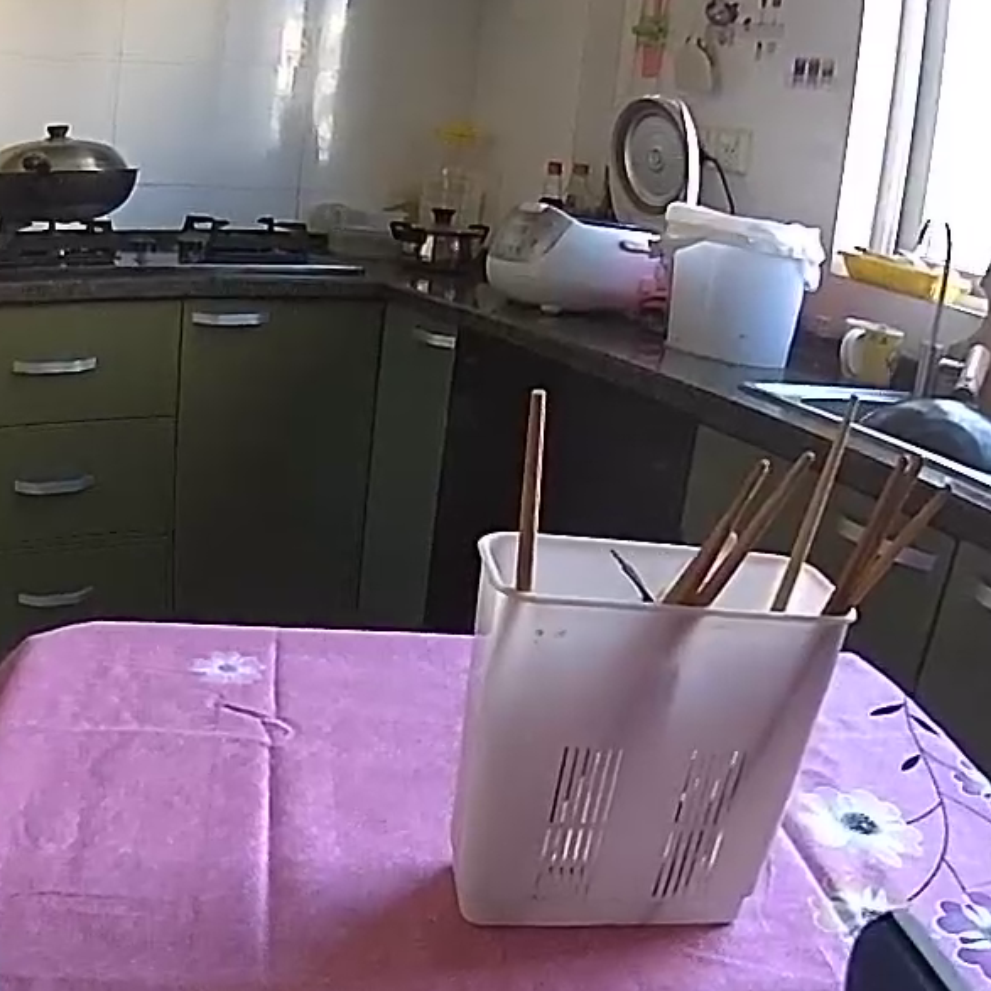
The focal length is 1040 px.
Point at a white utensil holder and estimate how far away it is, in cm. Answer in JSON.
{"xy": [639, 738], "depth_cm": 39.1}
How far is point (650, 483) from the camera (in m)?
1.33
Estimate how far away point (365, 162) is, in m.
2.33
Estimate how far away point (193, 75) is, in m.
2.05
